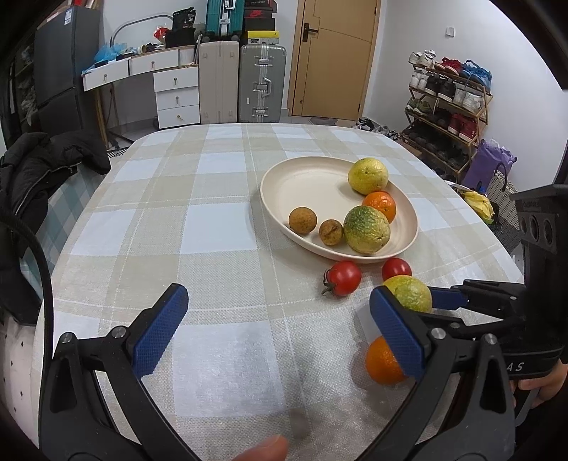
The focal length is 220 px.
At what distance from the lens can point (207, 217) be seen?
287mm

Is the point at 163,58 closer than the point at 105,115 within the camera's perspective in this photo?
Yes

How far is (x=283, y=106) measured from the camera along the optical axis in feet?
8.117

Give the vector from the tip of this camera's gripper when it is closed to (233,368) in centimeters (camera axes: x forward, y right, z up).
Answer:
(2.2, -3.8, -8.9)

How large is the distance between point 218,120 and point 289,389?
85.50 inches

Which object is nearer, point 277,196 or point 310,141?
point 277,196

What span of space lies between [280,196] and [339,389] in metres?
0.262

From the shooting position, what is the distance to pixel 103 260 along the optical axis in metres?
0.209

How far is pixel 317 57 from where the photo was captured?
2073 millimetres

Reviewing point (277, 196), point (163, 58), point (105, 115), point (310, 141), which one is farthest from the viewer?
point (105, 115)

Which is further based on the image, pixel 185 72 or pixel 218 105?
pixel 218 105

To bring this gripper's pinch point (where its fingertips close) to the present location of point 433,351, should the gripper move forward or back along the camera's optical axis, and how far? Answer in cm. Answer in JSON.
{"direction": "back", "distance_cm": 7.9}

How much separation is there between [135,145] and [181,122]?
1.656 m

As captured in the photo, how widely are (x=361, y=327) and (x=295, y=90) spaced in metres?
2.782

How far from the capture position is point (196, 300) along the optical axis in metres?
0.197

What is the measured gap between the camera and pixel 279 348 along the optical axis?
171mm

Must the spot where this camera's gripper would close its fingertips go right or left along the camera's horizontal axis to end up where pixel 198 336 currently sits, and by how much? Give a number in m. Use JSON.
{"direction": "left", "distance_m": 0.073}

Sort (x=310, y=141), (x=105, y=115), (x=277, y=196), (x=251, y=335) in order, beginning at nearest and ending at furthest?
(x=251, y=335) → (x=277, y=196) → (x=310, y=141) → (x=105, y=115)

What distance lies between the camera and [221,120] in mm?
1903

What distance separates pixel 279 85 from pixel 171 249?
6.714 feet

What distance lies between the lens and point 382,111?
2.396m

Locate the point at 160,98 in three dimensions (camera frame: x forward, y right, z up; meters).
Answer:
(1.577, -1.104, 1.166)

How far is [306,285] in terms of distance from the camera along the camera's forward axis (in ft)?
0.734

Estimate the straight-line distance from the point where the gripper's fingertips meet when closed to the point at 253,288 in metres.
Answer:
0.095

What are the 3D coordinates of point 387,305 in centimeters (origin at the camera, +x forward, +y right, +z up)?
(8.5, 4.9, -3.8)

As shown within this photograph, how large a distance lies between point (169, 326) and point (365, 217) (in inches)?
8.52

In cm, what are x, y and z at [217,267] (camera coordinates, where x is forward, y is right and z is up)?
(22.9, -6.8, -4.9)
